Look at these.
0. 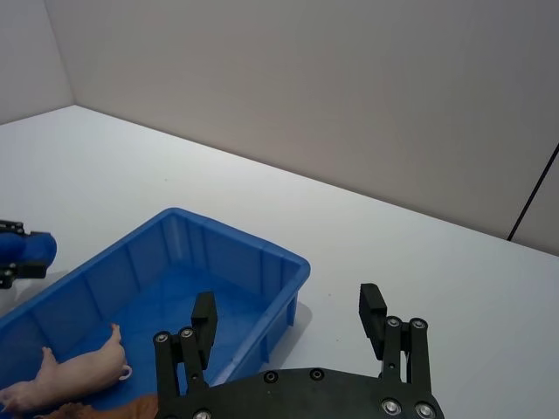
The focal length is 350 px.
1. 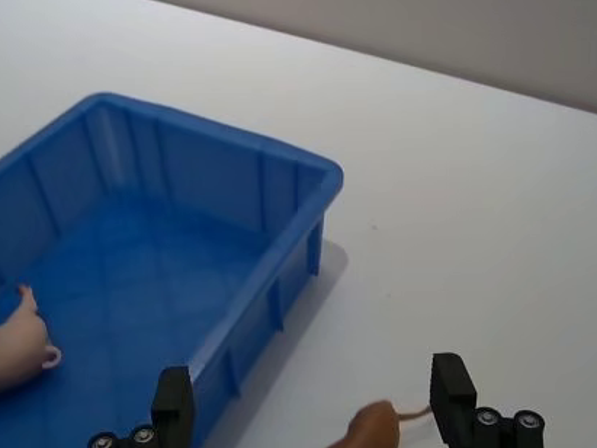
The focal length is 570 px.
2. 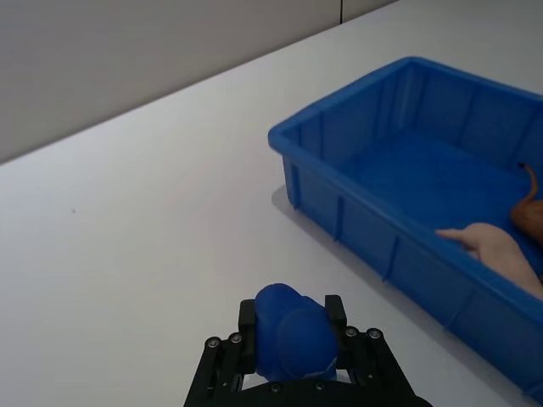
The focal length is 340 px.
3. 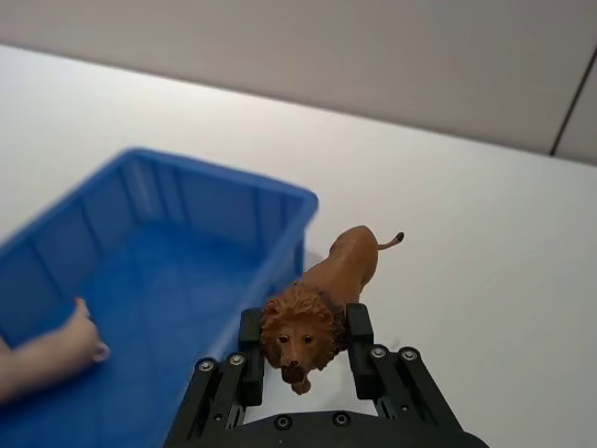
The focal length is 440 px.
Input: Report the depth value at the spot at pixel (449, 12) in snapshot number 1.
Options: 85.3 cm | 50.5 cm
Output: 50.5 cm
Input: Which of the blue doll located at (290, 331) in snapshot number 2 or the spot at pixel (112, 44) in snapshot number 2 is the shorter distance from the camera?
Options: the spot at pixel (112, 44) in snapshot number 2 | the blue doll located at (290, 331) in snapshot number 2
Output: the blue doll located at (290, 331) in snapshot number 2
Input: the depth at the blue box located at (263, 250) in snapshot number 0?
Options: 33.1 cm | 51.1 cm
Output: 33.1 cm
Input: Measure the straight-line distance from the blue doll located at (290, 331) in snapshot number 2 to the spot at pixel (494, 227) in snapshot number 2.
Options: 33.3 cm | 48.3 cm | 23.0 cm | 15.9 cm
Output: 15.9 cm
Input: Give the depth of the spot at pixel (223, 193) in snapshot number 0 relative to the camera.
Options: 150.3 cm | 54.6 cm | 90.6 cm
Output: 54.6 cm
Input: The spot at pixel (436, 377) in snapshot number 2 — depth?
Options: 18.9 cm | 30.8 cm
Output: 18.9 cm
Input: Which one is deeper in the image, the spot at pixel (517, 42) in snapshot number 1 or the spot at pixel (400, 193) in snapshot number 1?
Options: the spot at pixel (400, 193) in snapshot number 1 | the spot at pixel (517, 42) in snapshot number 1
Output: the spot at pixel (517, 42) in snapshot number 1
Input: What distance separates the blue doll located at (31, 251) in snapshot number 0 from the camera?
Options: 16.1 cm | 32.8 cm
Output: 32.8 cm
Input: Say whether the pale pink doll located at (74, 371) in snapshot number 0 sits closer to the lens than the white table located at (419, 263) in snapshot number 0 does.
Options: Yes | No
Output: Yes
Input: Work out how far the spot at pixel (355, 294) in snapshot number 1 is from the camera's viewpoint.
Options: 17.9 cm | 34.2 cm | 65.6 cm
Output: 34.2 cm
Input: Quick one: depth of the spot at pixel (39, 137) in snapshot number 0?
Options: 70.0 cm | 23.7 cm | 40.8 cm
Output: 70.0 cm
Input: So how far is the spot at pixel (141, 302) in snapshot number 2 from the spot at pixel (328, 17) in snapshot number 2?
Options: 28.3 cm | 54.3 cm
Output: 54.3 cm
